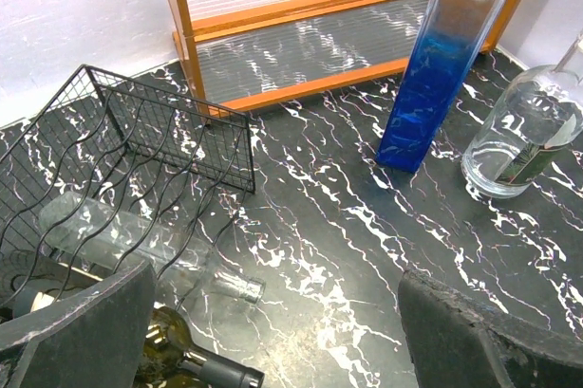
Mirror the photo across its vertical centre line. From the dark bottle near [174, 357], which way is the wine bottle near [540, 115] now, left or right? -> left
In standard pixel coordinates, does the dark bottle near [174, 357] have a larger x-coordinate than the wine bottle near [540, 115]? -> no
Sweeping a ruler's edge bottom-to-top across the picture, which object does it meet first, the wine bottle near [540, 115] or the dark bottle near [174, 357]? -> the dark bottle
